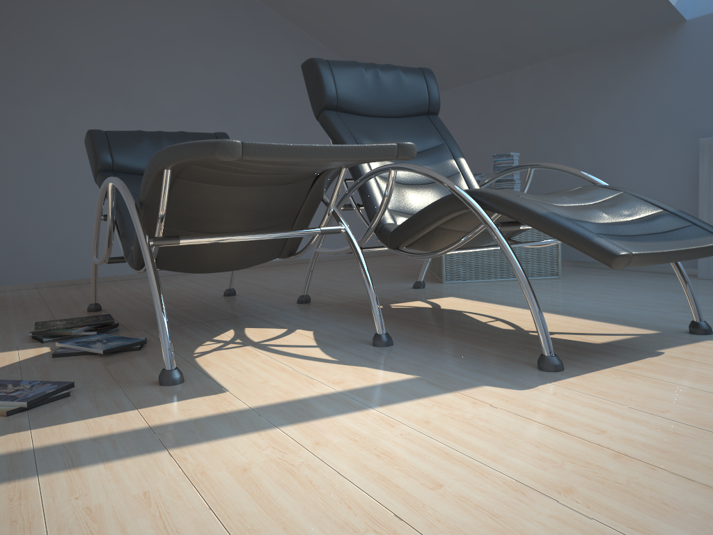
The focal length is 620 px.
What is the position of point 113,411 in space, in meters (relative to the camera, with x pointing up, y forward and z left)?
(-0.38, 1.62, 0.64)

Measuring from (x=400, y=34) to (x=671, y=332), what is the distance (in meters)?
3.52

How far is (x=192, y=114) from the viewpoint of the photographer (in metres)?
5.07

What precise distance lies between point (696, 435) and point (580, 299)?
1.79 metres

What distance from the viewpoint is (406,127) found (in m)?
3.21

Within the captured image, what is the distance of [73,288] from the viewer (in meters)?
4.45

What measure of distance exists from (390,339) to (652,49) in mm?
2828

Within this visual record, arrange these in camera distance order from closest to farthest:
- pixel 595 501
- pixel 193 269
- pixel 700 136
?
pixel 595 501, pixel 193 269, pixel 700 136

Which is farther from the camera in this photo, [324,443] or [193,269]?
[193,269]

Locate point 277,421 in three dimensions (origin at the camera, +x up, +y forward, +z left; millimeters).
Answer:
(-372, 1495, 191)

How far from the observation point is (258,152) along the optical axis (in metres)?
1.60

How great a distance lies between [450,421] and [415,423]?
0.08 meters

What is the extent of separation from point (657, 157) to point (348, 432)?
10.8ft

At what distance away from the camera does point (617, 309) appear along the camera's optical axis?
2736 millimetres

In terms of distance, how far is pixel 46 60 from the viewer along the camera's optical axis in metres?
4.52

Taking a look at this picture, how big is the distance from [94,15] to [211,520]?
4646 mm

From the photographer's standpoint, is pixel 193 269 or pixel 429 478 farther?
pixel 193 269

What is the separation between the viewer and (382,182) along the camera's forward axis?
284 cm

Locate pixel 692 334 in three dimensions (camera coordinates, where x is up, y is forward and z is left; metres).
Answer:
(-0.24, 2.20, -1.20)

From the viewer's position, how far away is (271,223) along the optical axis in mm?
2480

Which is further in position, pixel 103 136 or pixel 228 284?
pixel 228 284

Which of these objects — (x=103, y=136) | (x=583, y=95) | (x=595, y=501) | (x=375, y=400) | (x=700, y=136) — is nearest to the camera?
(x=595, y=501)

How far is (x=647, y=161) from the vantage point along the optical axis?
3.92 meters
